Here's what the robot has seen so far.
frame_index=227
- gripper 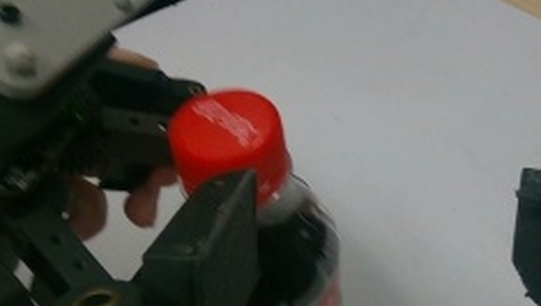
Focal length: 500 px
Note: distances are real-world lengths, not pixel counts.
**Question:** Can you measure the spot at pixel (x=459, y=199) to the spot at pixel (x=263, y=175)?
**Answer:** roughly 23.0 centimeters

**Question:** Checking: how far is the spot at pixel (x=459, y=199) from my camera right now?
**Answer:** roughly 32.4 centimeters

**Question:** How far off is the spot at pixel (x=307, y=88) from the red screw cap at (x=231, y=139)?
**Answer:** roughly 29.8 centimeters

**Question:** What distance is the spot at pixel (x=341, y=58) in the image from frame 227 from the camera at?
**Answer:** roughly 44.3 centimeters

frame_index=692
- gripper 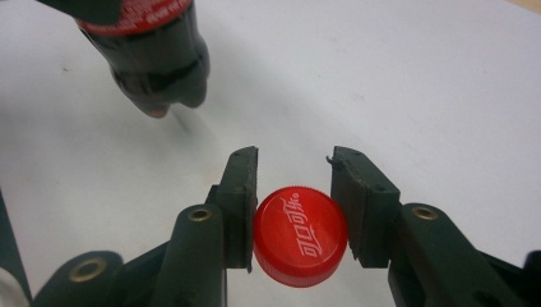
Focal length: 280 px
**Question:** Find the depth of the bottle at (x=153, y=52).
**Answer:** roughly 13.7 centimeters

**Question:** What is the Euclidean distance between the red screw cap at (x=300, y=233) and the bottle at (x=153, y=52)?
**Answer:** roughly 11.7 centimeters

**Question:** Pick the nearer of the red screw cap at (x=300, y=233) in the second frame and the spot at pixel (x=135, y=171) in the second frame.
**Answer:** the red screw cap at (x=300, y=233) in the second frame

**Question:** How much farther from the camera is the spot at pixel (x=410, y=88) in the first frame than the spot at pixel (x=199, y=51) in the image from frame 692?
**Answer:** 24.4 centimeters

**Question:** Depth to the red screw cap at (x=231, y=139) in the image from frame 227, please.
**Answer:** roughly 13.3 centimeters

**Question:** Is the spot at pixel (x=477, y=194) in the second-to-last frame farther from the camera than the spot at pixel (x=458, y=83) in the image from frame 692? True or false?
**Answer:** true

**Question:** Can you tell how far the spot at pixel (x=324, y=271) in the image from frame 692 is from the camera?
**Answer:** roughly 6.6 centimeters

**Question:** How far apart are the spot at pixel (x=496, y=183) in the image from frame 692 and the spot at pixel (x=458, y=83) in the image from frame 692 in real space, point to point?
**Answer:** roughly 9.5 centimeters

